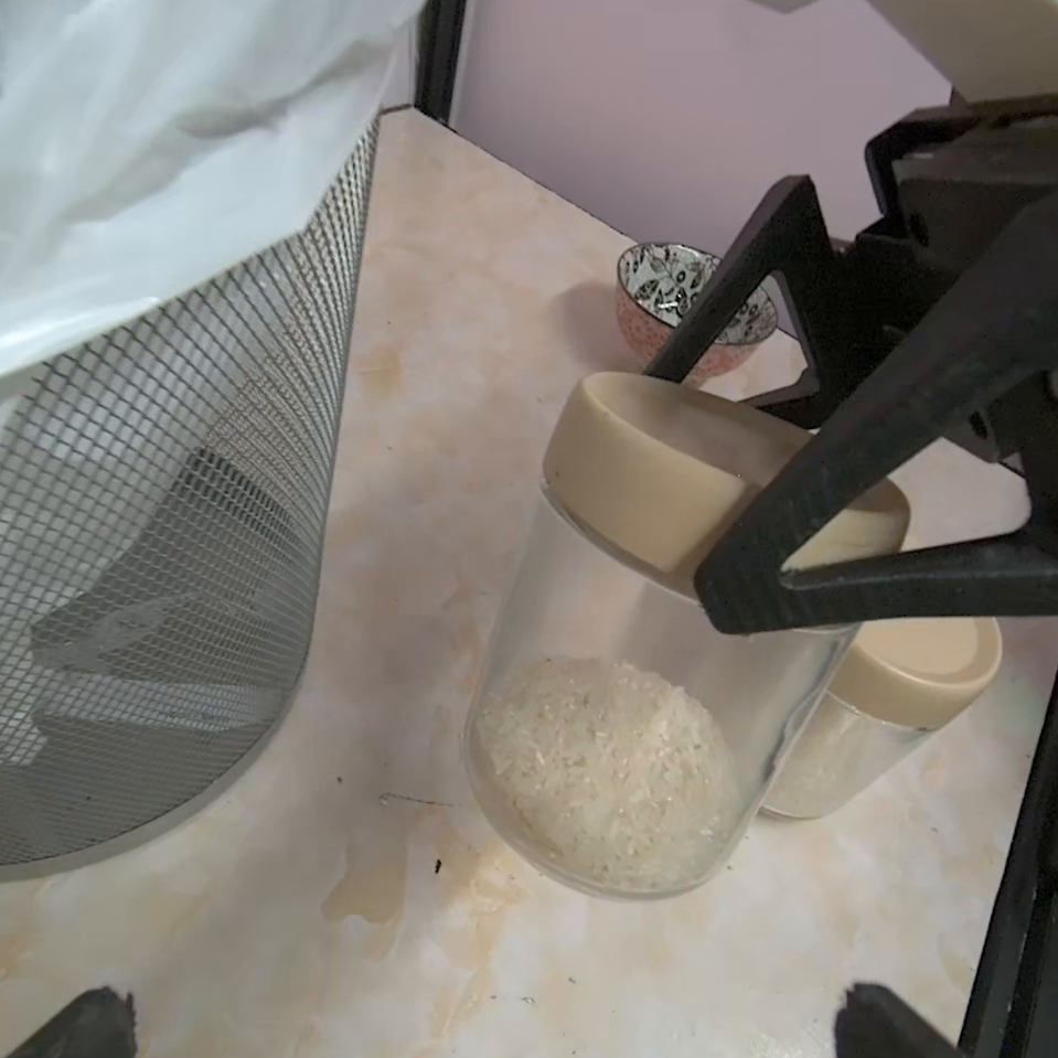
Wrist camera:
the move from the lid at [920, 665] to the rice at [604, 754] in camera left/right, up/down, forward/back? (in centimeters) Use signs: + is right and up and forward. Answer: -12.5, -1.3, -8.9
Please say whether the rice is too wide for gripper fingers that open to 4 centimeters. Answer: yes
